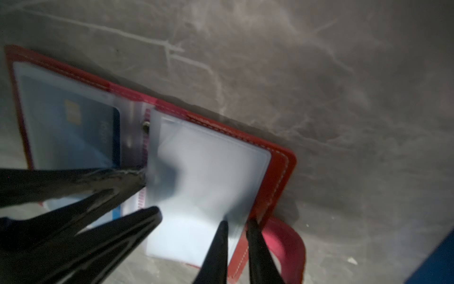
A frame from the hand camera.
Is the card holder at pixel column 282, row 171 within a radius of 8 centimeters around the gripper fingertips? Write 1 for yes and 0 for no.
1
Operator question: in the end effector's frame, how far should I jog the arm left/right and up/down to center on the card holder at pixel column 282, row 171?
right 2.5 centimeters, up 3.6 centimeters
